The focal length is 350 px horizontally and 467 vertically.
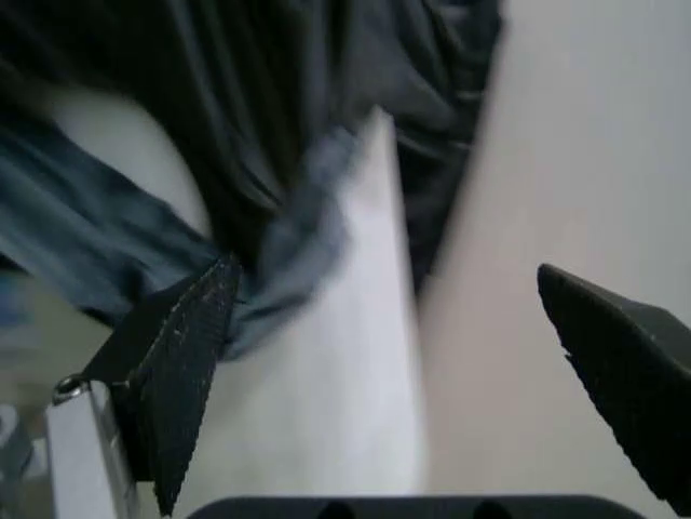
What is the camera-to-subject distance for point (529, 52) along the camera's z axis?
16.73 inches

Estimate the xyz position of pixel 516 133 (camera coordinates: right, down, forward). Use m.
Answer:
(0.212, -0.118, 0.425)

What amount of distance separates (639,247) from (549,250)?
0.085 meters

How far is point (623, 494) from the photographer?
1.190ft

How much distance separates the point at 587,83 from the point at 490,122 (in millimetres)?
106

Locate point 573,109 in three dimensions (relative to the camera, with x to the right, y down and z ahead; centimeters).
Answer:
(26.8, -13.3, 40.2)

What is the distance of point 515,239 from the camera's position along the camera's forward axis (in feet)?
1.364

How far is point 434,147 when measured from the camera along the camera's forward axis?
410 mm

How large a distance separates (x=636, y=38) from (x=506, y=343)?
290 mm

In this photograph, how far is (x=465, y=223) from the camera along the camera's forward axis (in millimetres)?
440

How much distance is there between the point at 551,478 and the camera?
0.384 metres

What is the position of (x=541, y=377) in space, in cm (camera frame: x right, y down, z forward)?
(22.6, 9.7, 39.5)

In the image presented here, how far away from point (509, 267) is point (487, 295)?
0.035 metres

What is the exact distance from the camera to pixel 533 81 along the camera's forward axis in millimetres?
421

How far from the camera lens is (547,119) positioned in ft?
1.353

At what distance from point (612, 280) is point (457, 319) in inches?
6.54

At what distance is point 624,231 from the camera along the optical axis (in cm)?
37.6

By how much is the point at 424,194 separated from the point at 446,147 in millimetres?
47
